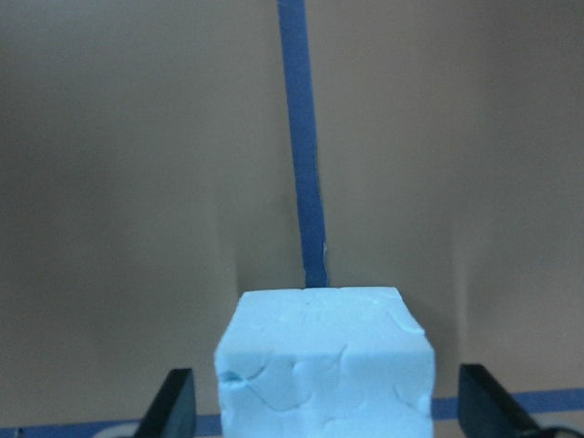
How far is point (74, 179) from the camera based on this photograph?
0.579 feet

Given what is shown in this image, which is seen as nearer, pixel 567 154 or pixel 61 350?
pixel 567 154

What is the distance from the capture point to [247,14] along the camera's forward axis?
6.43 inches

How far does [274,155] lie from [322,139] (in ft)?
0.065

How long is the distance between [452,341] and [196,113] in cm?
13.7

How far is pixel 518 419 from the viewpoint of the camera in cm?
11.1

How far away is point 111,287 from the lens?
0.182m

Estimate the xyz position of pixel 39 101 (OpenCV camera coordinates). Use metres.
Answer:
(-0.101, -0.047, 0.173)

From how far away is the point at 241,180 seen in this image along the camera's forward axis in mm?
172

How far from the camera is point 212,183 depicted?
0.173 m

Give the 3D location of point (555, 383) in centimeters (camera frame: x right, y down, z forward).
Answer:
(10.7, 6.7, 17.6)

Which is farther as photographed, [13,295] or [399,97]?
[13,295]

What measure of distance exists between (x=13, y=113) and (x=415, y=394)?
0.591 ft

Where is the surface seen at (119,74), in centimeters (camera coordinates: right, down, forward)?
(-6.7, -5.7, 16.9)

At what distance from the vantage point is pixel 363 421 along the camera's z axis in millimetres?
118

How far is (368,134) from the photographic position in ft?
0.547

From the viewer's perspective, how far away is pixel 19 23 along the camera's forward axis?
169 mm

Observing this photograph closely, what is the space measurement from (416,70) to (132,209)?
12.4 centimetres

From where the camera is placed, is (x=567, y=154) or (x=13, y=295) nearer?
(x=567, y=154)

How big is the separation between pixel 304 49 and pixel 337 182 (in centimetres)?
5.2

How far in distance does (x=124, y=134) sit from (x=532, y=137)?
0.157m
